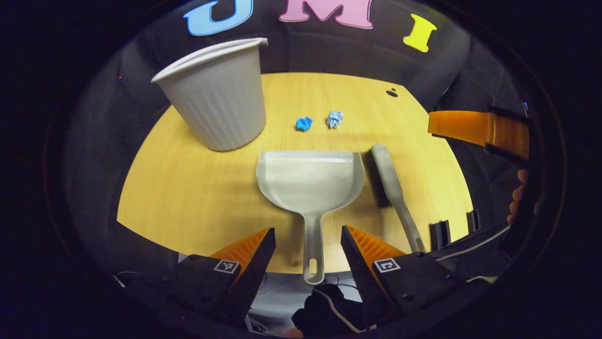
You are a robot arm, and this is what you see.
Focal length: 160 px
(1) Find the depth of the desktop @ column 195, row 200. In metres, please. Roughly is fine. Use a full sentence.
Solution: From where the picture was taken, the desktop @ column 195, row 200 is about 0.26 metres away.
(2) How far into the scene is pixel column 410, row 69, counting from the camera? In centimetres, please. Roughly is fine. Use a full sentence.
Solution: The depth of pixel column 410, row 69 is 40 centimetres.
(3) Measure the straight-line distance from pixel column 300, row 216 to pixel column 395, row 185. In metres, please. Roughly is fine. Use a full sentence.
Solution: A straight line from pixel column 300, row 216 to pixel column 395, row 185 would be 0.17 metres long.
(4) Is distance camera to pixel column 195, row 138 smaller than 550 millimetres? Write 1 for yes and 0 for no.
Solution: 1
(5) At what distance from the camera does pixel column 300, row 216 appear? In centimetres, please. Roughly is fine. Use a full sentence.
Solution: The range from the camera to pixel column 300, row 216 is 25 centimetres.
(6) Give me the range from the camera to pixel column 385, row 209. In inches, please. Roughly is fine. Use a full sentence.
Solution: Looking through the camera, pixel column 385, row 209 is about 10 inches away.
